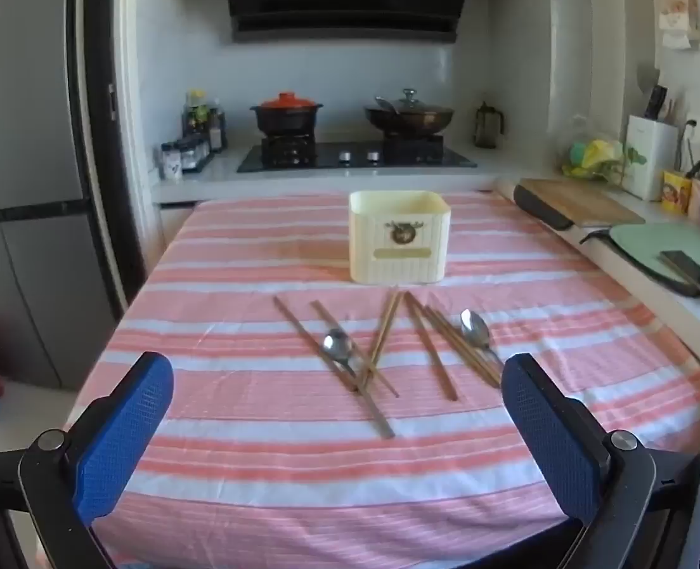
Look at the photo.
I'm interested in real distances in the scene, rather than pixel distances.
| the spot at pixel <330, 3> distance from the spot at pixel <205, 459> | 1.418m. |
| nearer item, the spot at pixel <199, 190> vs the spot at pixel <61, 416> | The spot at pixel <199, 190>. |
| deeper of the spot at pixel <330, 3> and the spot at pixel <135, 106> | The spot at pixel <330, 3>. |
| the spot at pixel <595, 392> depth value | 0.413m. |
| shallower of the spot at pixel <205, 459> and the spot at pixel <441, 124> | The spot at pixel <205, 459>. |
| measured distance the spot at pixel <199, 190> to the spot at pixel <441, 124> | 0.817m. |
